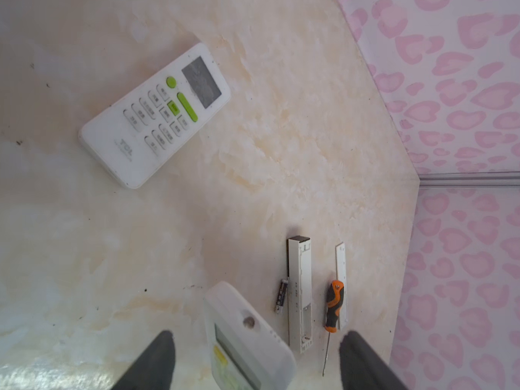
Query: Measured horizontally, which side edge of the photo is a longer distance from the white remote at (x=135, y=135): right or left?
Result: Right.
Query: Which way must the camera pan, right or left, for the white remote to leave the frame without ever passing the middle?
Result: Right.
